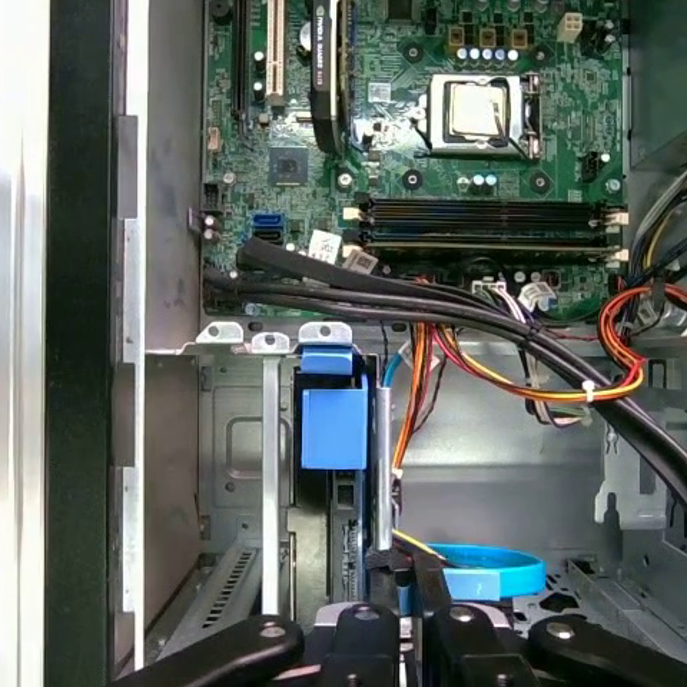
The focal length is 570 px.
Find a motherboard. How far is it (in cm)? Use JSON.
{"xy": [432, 139], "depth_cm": 32.4}
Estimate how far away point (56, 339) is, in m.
0.165
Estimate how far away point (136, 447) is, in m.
0.173
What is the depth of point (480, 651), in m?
0.094
